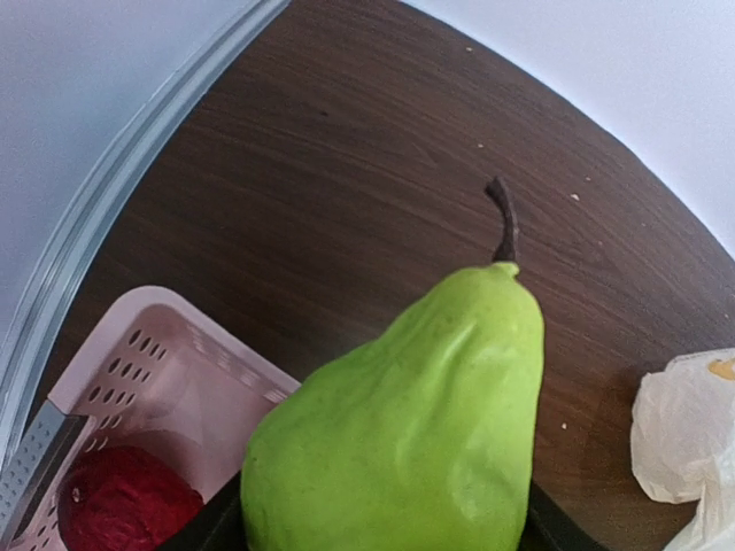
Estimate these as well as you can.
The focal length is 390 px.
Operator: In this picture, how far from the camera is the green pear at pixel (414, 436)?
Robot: roughly 2.4 inches
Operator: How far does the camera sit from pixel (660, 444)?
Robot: roughly 9.6 inches
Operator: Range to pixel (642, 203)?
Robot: roughly 17.0 inches
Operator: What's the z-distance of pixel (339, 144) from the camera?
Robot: roughly 11.1 inches
